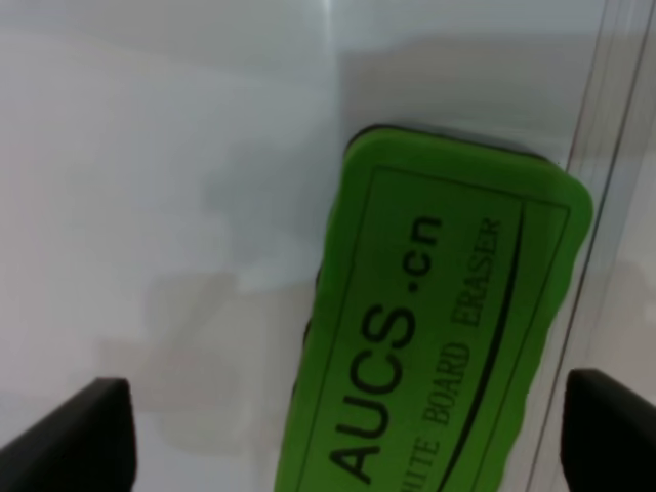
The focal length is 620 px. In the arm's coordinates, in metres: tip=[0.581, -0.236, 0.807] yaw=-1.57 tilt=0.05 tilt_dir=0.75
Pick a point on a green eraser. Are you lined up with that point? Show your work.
Green eraser: at (454, 238)
Spot straight below the gripper: (341, 318)
Gap right in the picture ≈ 0.026 m
Gap up in the picture ≈ 0.021 m
Picture right, in the arm's axes = (cos(yaw), sin(yaw)) = (cos(-1.57), sin(-1.57)) = (0.001, -1.000)
Picture up, in the arm's axes = (-sin(yaw), cos(yaw)) = (1.000, 0.001)
Move = gap right * picture right + gap up * picture up = 0.026 * (0.001, -1.000) + 0.021 * (1.000, 0.001) = (0.021, -0.026) m
Goal = tip + move = (0.581, -0.236) + (0.021, -0.026) = (0.602, -0.262) m
Distance to move = sqrt(0.021^2 + (-0.026)^2) = 0.033 m
Lined up (within 0.02 m)? 0.033 >= 0.02, so no
